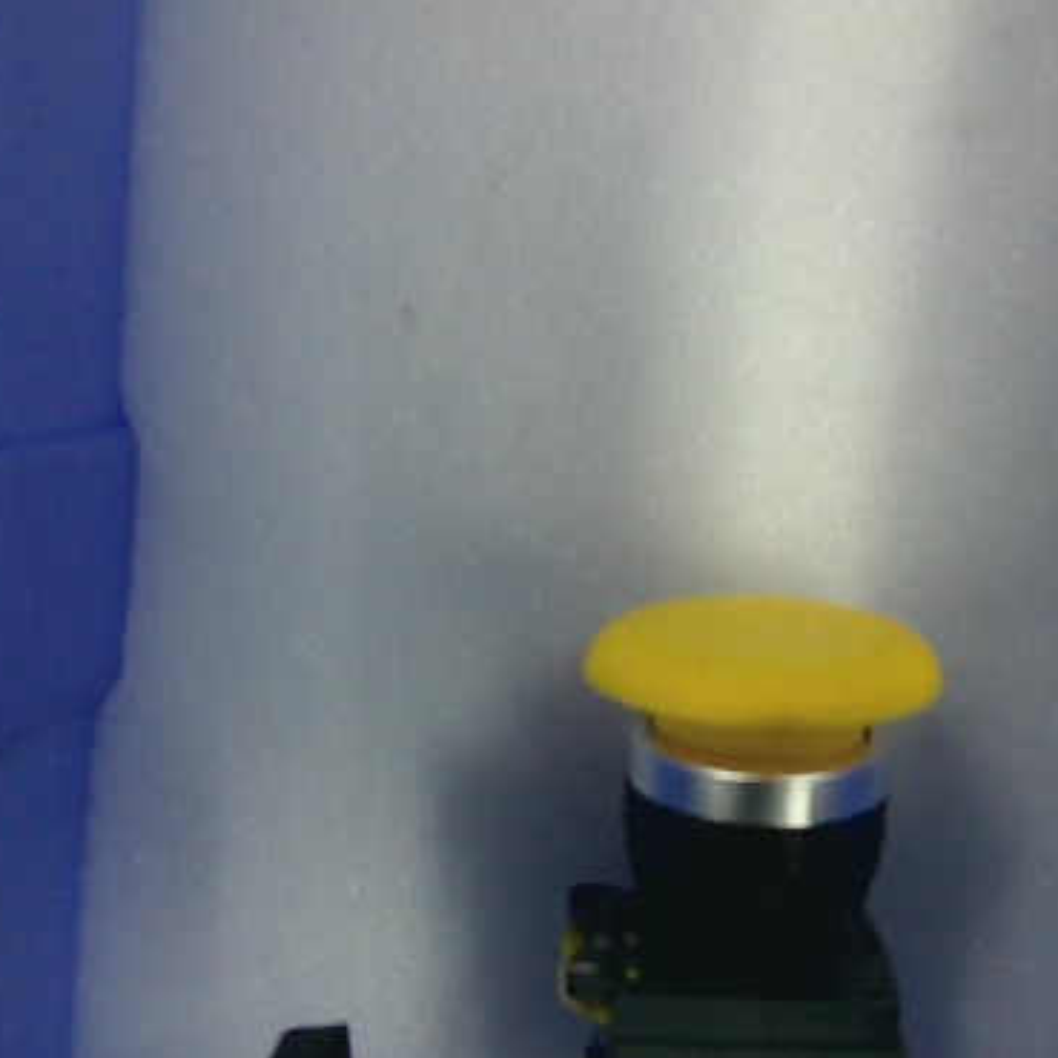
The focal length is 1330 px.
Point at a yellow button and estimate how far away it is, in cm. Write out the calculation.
Location: (744, 680)
Endpoints: (589, 682), (939, 682)
Size in pixels = 939 - 589 = 350 px
Real size ≈ 3.9 cm
Depth = focal length * real size / size in pixels = 1330 * 3.9 / 350 = 14.8 cm
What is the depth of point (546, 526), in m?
0.166
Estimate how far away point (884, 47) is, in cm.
15.6
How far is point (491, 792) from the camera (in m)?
0.172
